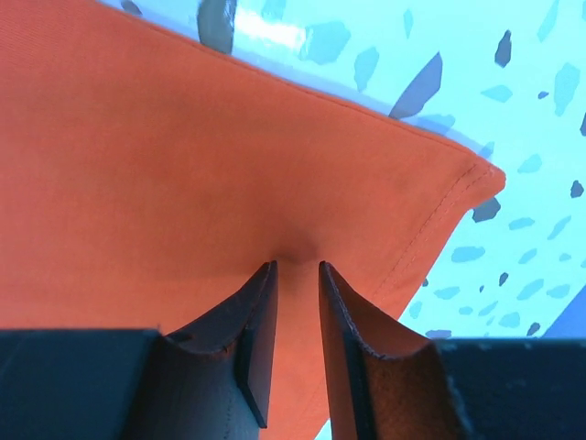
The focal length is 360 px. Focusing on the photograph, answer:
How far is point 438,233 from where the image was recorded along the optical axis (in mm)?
171

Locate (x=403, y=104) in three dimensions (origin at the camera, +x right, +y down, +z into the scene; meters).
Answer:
(0.039, -0.045, 0.134)

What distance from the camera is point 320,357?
194mm

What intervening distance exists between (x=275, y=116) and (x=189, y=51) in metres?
0.033

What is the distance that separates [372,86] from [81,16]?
9.0 centimetres

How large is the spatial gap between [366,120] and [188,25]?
67mm

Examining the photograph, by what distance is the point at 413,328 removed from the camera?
0.687 feet

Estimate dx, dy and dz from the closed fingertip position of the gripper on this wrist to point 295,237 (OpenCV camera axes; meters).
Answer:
(-0.001, -0.013, 0.002)

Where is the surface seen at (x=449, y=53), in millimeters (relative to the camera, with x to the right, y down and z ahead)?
(54, -62, 129)

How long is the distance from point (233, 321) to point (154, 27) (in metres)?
0.084

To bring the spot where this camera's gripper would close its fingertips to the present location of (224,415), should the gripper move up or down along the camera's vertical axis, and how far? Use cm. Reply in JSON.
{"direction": "down", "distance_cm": 1.6}

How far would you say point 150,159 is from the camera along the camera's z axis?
0.393ft

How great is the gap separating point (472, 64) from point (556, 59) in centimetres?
3.9

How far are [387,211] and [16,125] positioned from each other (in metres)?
0.134

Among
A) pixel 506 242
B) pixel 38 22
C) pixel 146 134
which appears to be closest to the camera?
pixel 38 22

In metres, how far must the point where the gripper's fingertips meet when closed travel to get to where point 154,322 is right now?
0.066

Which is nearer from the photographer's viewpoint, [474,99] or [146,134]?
[146,134]

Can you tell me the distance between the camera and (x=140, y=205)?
0.127 metres

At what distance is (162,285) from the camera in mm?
147

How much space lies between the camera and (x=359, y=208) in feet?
0.500

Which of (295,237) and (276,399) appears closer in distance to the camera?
(295,237)

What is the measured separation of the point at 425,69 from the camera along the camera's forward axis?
12.9 centimetres

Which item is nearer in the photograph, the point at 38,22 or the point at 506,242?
the point at 38,22

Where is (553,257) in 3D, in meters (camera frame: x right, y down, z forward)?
(0.150, 0.019, 0.211)

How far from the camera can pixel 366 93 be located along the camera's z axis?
12.8 cm

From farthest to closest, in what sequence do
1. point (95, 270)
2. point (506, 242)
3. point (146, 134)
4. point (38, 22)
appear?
point (506, 242)
point (95, 270)
point (146, 134)
point (38, 22)

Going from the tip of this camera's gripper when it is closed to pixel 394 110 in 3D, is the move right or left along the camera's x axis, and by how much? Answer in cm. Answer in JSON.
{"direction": "right", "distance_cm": 3.7}
